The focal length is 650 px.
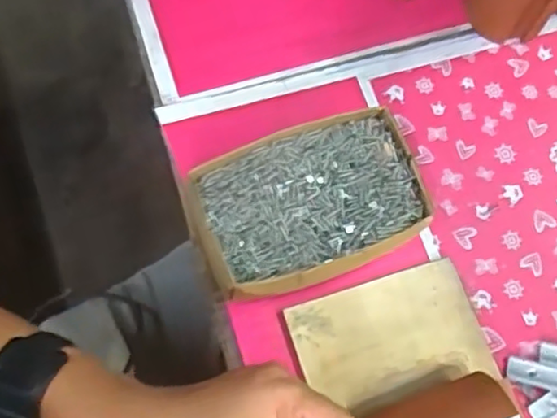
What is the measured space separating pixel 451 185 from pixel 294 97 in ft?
0.519

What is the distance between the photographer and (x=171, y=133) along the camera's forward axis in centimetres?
56.1

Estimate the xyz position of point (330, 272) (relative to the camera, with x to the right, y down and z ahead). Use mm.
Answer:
(41, 49, 496)

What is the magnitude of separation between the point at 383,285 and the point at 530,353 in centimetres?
12.8

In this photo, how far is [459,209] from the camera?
548 millimetres

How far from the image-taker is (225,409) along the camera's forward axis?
35.3 cm

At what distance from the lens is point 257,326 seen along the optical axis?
1.678ft

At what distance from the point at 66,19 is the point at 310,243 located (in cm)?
99.6

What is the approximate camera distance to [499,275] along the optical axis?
52.8cm

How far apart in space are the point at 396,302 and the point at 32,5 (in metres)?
1.345

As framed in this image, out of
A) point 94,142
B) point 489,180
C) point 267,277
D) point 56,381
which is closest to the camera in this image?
point 56,381

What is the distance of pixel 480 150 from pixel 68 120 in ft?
3.063

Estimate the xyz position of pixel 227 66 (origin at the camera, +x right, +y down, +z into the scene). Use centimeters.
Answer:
(-4.5, -12.8, 58.4)

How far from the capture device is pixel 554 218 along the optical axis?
54.4 cm

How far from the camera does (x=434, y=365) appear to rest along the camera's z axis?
0.499 m

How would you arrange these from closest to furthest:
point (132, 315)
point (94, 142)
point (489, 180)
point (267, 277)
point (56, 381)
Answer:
1. point (56, 381)
2. point (267, 277)
3. point (489, 180)
4. point (132, 315)
5. point (94, 142)

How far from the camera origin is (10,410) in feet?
1.207

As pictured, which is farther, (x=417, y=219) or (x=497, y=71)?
(x=497, y=71)

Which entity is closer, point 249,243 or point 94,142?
point 249,243

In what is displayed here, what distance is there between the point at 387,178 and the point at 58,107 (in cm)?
94.4

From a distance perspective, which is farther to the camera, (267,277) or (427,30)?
(427,30)

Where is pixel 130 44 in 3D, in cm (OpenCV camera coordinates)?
(-27.8, -31.3, 124.4)

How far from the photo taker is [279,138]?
50.7cm
